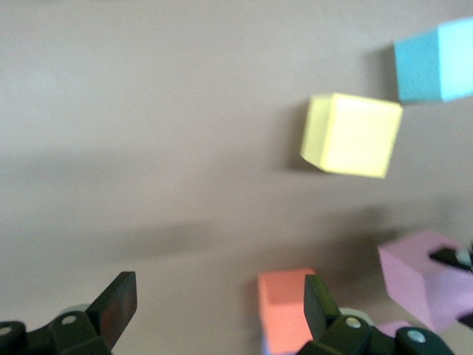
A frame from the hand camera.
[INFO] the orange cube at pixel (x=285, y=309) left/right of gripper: right
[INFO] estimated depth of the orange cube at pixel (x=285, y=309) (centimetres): 28.2
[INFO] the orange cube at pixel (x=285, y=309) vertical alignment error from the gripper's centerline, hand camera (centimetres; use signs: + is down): +7.5
